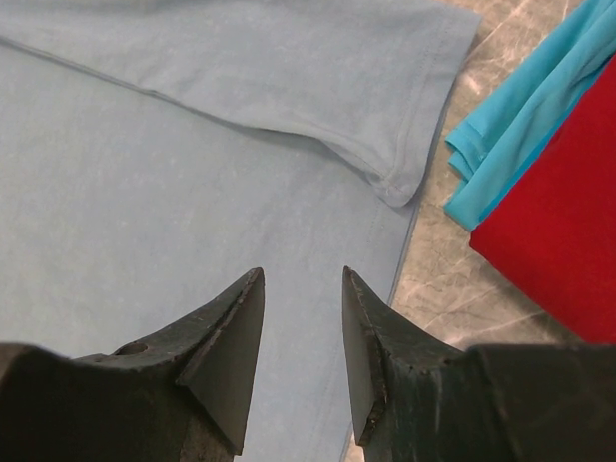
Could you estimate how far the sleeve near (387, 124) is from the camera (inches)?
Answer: Seen from the camera, the sleeve near (387, 124) lies at a depth of 9.9 in.
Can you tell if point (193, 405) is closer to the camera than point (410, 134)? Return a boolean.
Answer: true
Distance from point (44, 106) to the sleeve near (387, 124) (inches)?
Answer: The vector from the sleeve near (387, 124) to point (44, 106) has a length of 9.2 in.
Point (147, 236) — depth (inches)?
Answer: The z-distance from the camera to point (147, 236) is 10.5 in.
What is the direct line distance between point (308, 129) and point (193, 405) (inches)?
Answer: Between point (308, 129) and point (193, 405), the distance is 7.7 in.
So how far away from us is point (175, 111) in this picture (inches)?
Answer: Relative to the camera, point (175, 111) sits at a depth of 10.4 in.
